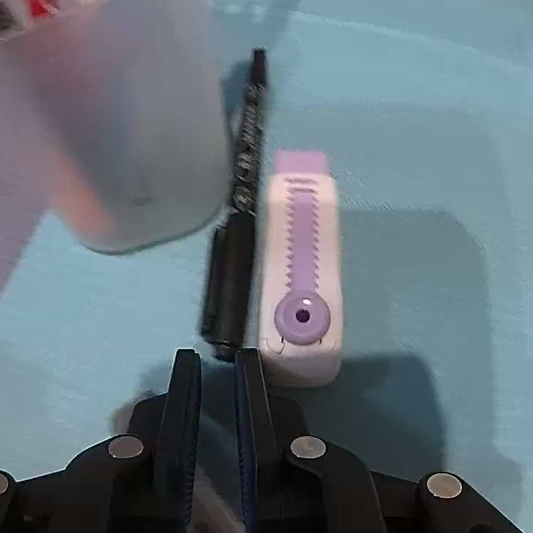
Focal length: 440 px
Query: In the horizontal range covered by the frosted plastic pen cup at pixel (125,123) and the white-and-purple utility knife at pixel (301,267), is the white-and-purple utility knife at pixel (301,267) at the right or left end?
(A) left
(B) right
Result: (B)
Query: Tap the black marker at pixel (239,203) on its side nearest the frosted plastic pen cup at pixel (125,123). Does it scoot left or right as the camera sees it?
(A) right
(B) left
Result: (A)
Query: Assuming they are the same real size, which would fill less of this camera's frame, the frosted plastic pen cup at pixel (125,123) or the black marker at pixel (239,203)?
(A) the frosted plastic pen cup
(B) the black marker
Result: (B)
